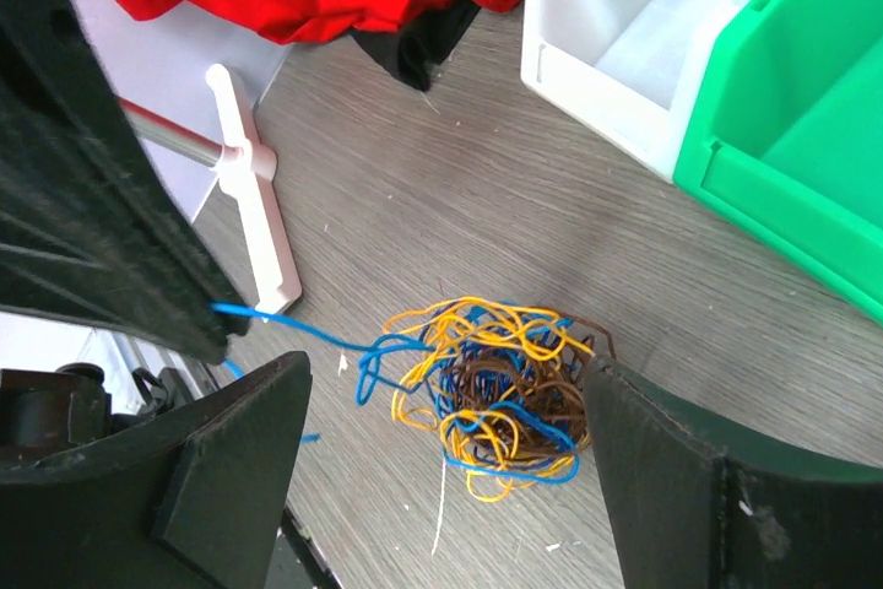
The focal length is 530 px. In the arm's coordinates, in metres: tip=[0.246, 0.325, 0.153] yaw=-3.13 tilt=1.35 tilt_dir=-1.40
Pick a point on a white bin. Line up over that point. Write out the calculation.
White bin: at (613, 52)
Where the gripper would land: (568, 417)
Offset right in the image ~ 0.035 m
Offset up in the image ~ 0.219 m
Image right, in the arm's axes = (cos(yaw), sin(yaw)) = (cos(-3.13), sin(-3.13)) = (-1.000, -0.012)
Image up, in the arm's axes = (-sin(yaw), cos(yaw)) = (0.012, -1.000)
Move = offset right * image right + offset up * image up = 0.035 * (-1.000, -0.012) + 0.219 * (0.012, -1.000) = (-0.032, -0.219) m
Goal = tip + move = (0.246, 0.325) + (-0.032, -0.219) = (0.214, 0.106) m
Distance to move = sqrt((-0.032)**2 + (-0.219)**2) = 0.221 m
Lined up before the move (within 0.02 m)? 0.221 >= 0.02, so no
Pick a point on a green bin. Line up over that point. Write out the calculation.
Green bin: at (829, 152)
Where the gripper would land: (568, 417)
Offset right in the image ~ 0.115 m
Offset up in the image ~ 0.109 m
Image right, in the arm's axes = (cos(yaw), sin(yaw)) = (cos(-3.13), sin(-3.13)) = (-1.000, -0.012)
Image up, in the arm's axes = (-sin(yaw), cos(yaw)) = (0.012, -1.000)
Move = offset right * image right + offset up * image up = 0.115 * (-1.000, -0.012) + 0.109 * (0.012, -1.000) = (-0.114, -0.110) m
Goal = tip + move = (0.246, 0.325) + (-0.114, -0.110) = (0.132, 0.215) m
Distance to move = sqrt((-0.114)**2 + (-0.110)**2) = 0.158 m
Lined up before the move (within 0.02 m)? 0.158 >= 0.02, so no
